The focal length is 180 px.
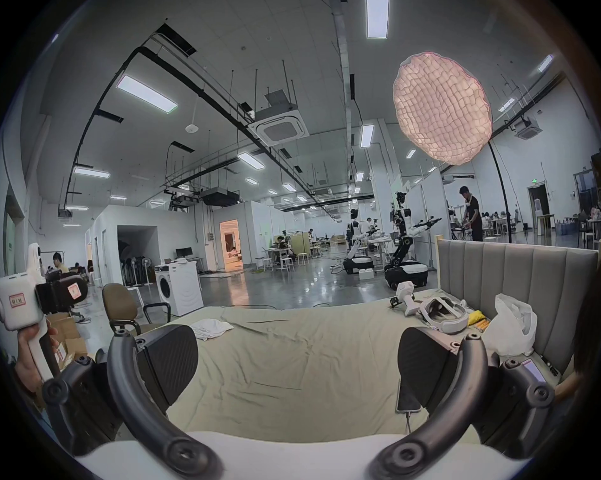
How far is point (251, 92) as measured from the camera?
367.5cm

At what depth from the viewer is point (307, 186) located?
325.92 inches

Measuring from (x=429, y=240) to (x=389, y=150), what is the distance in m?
4.21

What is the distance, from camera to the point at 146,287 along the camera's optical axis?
5.01m

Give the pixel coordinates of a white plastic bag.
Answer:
(513,325)

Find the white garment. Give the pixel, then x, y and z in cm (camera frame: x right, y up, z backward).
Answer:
(212, 327), at (-53.7, -53.2, -93.0)

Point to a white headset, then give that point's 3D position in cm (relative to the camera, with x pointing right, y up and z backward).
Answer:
(446,313), at (71.5, -36.1, -63.9)

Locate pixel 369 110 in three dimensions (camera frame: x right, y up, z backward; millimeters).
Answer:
(2369, 4448, -4817)

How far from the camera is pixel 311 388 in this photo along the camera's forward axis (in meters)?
0.46

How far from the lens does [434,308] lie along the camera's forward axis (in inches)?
28.09

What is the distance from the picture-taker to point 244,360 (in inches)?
25.16

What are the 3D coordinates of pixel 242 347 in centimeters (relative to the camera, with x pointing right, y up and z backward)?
(-28.7, -52.7, -75.4)

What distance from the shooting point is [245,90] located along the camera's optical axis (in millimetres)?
3554

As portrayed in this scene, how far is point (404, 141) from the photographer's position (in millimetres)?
6031

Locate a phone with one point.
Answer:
[406,395]

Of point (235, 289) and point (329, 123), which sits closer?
point (235, 289)

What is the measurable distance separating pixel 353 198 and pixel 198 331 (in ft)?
25.14

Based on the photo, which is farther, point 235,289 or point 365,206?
point 365,206

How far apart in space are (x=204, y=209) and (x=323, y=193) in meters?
5.49

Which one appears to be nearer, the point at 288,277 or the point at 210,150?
the point at 288,277

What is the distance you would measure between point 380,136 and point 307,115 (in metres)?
2.82

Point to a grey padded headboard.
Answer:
(523, 293)
